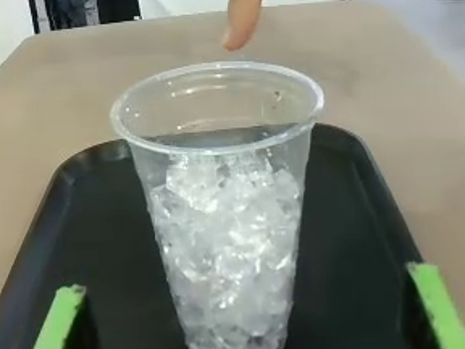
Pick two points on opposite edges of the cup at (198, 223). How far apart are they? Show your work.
True span ≈ 13.8 cm
Opposite edges: (183, 330), (223, 63)
Span in pixels = √((223 − 183)² + (330 − 63)²) = 270 px
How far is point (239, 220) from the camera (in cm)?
23.8
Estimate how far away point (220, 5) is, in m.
2.31
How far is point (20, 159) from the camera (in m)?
0.54
